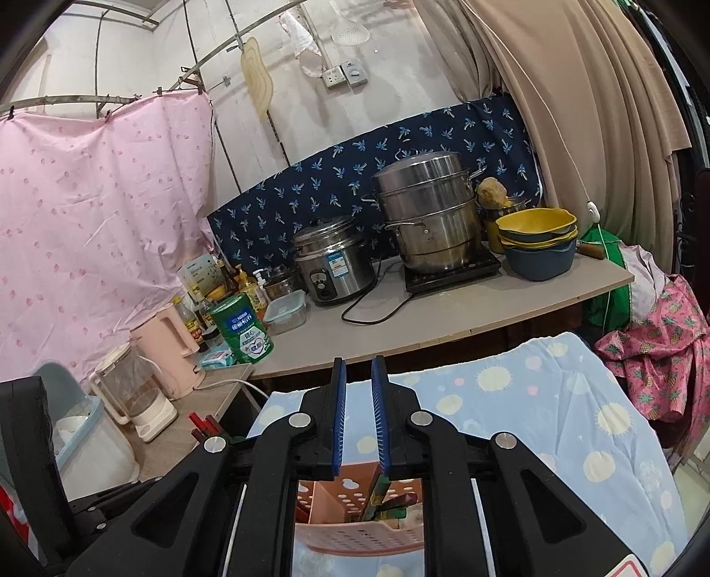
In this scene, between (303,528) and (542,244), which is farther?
(542,244)

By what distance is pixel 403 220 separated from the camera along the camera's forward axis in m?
0.706

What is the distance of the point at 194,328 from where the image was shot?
948 mm

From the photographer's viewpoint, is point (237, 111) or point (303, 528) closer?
point (303, 528)

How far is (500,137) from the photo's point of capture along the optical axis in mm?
779

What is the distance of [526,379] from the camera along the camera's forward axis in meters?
0.394

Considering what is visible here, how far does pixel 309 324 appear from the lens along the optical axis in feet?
2.833

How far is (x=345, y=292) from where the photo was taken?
89.6 centimetres

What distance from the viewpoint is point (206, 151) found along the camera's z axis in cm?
104.0

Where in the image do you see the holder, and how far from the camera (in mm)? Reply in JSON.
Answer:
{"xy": [351, 528], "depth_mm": 172}

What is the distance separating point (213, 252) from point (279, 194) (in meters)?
0.462

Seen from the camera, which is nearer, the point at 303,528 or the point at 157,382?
the point at 303,528

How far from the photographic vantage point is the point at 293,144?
3.499 feet

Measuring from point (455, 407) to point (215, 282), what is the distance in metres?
1.122

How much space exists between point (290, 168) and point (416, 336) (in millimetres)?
840

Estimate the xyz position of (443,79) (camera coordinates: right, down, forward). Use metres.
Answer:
(0.372, -0.940, 0.860)

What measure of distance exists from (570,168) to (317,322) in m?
1.065

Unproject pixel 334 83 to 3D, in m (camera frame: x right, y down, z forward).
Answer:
(-0.094, -0.907, 0.897)
